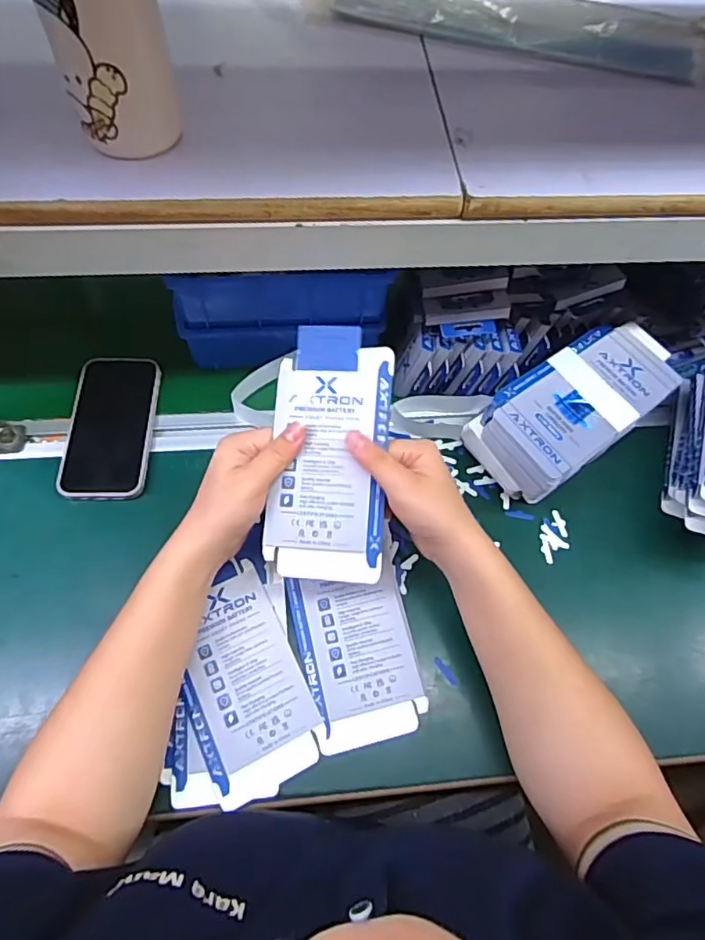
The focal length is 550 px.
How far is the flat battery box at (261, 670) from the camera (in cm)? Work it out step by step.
Edge pixels: (212, 589), (277, 791)
Physical size ≈ 16.7 cm
Apparent size = sqrt((277 - 212)^2 + (791 - 589)^2) = 212 px
Distance = focal length * physical size / apparent size = 550 * 16.7 / 212 = 43.3 cm
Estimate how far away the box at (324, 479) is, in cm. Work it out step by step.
Edge pixels: (337, 326), (321, 580)
Physical size ≈ 19.2 cm
Apparent size = sqrt((337 - 321)^2 + (580 - 326)^2) = 255 px
Distance = focal length * physical size / apparent size = 550 * 19.2 / 255 = 41.4 cm
